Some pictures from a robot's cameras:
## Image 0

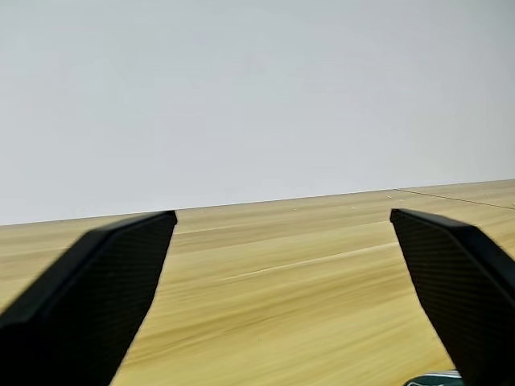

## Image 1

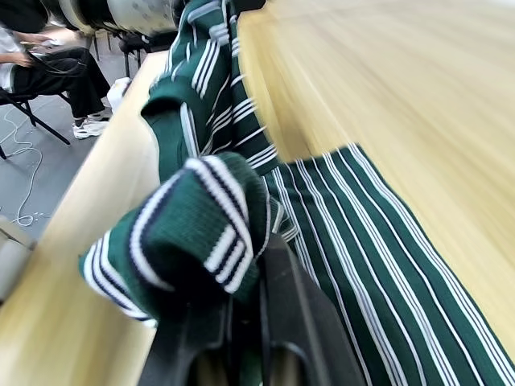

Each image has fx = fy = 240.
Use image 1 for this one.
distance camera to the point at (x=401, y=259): 20.8 centimetres
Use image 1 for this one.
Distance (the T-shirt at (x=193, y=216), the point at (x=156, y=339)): 2.8 centimetres
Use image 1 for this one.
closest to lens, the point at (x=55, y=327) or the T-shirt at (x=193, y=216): The T-shirt at (x=193, y=216)
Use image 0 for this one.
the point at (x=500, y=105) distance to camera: 99.0 centimetres
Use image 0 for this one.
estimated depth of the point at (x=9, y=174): 59.1 centimetres
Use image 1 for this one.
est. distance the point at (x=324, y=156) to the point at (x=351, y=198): 8.0 centimetres
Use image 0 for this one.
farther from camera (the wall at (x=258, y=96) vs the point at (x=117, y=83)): The wall at (x=258, y=96)
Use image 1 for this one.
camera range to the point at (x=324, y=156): 31.1 centimetres
